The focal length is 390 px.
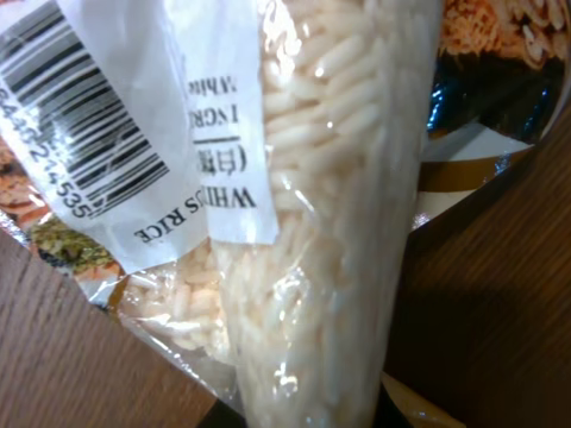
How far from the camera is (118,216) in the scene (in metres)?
0.069

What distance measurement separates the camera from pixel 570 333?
9.2cm

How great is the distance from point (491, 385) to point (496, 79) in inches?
2.45

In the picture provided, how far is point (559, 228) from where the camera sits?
8.4 cm

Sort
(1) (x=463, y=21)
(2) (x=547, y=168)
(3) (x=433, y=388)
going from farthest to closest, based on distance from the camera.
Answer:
(3) (x=433, y=388) → (2) (x=547, y=168) → (1) (x=463, y=21)

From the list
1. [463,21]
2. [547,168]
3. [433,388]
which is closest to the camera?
[463,21]

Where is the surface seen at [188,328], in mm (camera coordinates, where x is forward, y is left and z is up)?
(74, 18, -22)

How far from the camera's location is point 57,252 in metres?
0.072

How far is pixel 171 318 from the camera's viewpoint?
74mm

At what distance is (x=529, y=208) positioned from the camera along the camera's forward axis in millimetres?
84

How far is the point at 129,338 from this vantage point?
4.24 inches

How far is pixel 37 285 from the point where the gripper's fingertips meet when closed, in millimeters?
75

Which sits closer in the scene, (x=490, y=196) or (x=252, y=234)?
(x=252, y=234)

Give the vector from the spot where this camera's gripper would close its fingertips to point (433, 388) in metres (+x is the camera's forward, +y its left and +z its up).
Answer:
(0.006, -0.033, -0.013)

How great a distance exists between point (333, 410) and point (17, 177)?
0.065m

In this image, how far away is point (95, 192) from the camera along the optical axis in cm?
6.8

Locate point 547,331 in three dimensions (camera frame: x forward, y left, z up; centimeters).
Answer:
(9.2, -6.6, -3.0)

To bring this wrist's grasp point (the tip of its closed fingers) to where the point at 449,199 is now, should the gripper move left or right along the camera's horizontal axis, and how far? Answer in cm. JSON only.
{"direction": "right", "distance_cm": 2.5}

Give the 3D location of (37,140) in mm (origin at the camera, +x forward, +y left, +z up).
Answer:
(65, 40, 12)

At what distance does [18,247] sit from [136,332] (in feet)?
0.163

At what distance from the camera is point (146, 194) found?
0.068 meters

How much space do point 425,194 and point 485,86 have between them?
0.021 meters

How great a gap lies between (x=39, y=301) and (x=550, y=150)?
0.434ft

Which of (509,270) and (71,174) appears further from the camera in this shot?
(509,270)

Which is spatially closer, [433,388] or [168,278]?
[168,278]

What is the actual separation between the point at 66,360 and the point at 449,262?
0.356 ft
